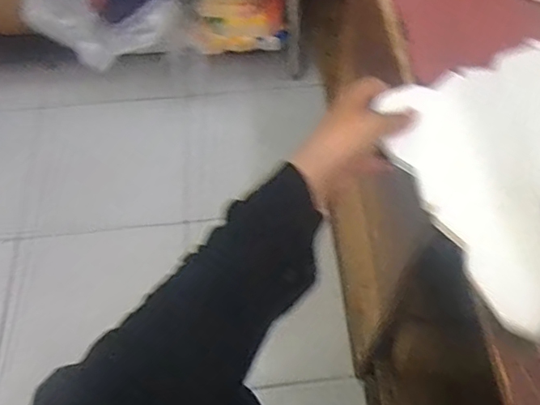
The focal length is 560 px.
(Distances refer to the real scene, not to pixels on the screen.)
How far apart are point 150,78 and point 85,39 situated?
183 mm

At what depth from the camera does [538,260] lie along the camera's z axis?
469mm

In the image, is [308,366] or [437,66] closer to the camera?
[437,66]

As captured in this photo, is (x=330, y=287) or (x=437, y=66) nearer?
(x=437, y=66)

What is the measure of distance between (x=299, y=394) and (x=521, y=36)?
34.50 inches

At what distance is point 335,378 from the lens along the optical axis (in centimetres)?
120.9

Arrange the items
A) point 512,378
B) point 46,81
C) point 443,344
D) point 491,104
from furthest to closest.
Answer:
point 46,81, point 443,344, point 491,104, point 512,378

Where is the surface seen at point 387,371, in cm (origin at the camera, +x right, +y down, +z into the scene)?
(20.5, 29.1, 99.3)

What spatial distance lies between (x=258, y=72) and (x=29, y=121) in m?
0.65

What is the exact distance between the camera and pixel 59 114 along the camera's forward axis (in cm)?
157.2

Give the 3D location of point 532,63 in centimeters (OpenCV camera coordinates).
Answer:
(27.9, -14.7, 56.6)

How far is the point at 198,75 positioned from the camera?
1415 millimetres

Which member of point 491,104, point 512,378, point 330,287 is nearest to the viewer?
point 512,378

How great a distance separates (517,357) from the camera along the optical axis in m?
0.45

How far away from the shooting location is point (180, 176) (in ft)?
5.04

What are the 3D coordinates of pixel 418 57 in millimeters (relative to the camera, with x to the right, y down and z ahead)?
(164, -160, 599)

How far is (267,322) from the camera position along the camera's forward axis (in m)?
0.47

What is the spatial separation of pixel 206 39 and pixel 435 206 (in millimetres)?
1001

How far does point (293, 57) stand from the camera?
1459 millimetres

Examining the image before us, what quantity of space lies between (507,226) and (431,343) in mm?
490

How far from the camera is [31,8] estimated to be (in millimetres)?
1305

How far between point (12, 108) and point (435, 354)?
127.5 cm
